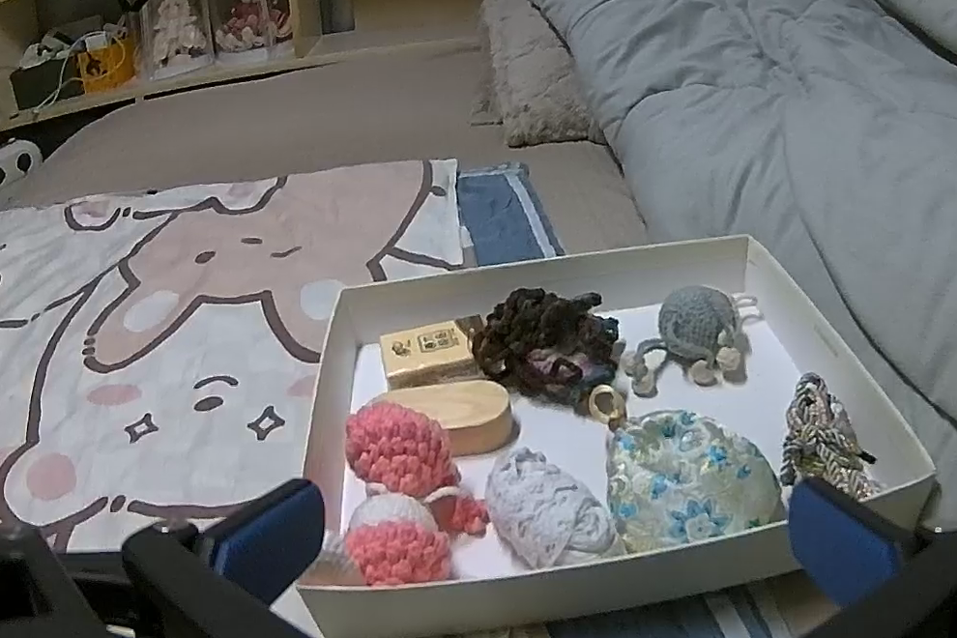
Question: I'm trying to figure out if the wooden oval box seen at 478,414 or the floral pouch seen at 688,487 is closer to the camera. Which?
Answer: floral pouch

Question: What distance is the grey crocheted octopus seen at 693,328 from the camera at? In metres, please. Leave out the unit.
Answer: 0.464

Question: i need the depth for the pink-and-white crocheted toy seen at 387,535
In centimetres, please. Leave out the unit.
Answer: 31.2

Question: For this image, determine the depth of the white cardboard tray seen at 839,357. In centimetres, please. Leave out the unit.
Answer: 42.1

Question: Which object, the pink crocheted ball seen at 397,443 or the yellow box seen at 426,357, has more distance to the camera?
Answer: yellow box

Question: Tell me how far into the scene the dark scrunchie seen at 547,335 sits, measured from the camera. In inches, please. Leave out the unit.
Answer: 17.9

